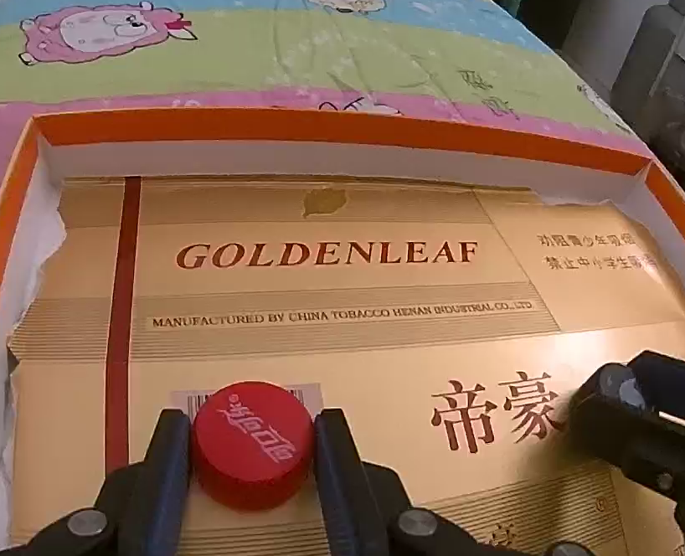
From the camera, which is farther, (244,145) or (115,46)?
(115,46)

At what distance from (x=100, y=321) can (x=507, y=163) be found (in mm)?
181

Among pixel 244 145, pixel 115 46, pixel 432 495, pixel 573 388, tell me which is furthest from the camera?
pixel 115 46

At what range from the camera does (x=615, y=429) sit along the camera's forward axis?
5.17 inches

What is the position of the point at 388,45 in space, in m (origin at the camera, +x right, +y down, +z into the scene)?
(0.037, -0.160, 0.333)

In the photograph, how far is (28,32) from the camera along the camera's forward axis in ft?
0.898

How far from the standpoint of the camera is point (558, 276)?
20.1 cm

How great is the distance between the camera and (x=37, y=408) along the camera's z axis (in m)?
0.116

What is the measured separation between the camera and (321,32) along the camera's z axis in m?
0.324

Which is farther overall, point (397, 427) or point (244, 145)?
point (244, 145)

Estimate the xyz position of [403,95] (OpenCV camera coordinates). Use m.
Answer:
(0.037, -0.103, 0.281)

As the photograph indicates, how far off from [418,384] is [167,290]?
0.082 metres

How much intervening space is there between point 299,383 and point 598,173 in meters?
0.193

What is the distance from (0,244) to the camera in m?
0.124

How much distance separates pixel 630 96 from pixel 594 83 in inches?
19.41

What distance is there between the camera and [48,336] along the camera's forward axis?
130mm

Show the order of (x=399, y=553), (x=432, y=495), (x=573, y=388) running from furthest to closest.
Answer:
(x=573, y=388) > (x=432, y=495) > (x=399, y=553)

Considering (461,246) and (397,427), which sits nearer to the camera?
(397,427)

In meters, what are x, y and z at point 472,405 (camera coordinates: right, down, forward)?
(0.040, 0.038, 0.149)

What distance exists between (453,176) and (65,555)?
20.3 centimetres

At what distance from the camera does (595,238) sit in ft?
0.748

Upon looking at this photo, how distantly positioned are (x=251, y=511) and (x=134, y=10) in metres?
0.340

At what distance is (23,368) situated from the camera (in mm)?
121
